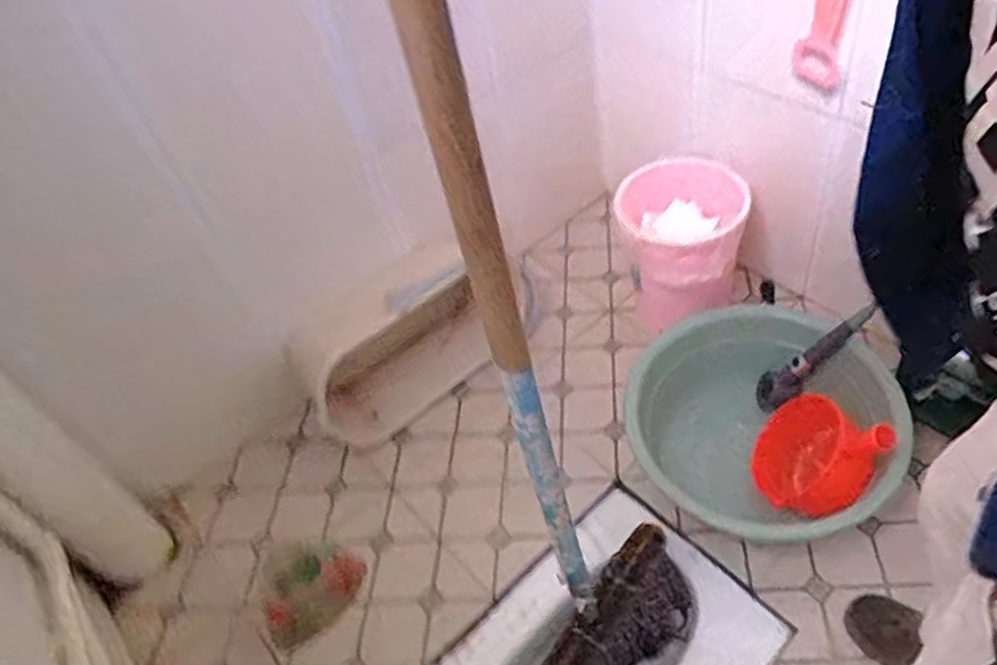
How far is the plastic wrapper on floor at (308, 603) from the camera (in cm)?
116.8
